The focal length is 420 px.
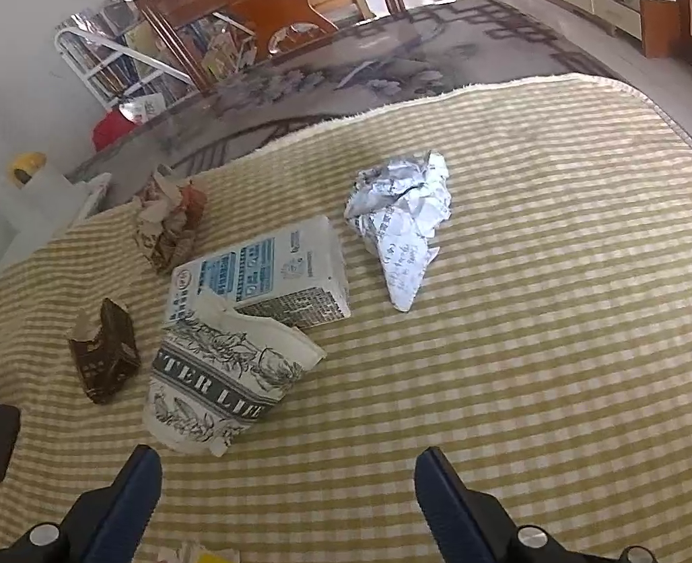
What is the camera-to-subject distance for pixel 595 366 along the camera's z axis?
0.175 meters

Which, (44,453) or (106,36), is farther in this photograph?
(106,36)

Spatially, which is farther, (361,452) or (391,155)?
(391,155)

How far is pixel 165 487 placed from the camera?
20.4cm

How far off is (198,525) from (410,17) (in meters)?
0.672

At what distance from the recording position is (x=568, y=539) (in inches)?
5.23

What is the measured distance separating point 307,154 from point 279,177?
34 mm

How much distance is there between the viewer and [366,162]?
0.325m

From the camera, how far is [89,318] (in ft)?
1.096

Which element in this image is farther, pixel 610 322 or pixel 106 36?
pixel 106 36

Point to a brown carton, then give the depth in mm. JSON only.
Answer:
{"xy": [105, 359], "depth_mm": 267}

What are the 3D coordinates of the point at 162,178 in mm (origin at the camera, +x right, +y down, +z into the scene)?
(-141, -86, 299)

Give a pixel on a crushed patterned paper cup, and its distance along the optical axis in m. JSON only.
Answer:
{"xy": [219, 386], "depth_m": 0.187}

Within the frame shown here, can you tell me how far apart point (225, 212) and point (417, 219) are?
198 mm

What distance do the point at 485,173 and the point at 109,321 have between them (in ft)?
0.979

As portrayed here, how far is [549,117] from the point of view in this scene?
0.296m

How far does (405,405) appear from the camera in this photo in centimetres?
19.6

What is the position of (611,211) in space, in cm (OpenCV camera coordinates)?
(17.2, -5.2, 22.6)

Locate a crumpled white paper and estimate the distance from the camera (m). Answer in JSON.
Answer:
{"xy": [404, 217], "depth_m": 0.214}

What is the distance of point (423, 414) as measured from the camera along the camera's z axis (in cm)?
19.1

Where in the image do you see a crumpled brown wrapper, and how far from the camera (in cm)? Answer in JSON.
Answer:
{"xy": [169, 217], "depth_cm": 29.8}
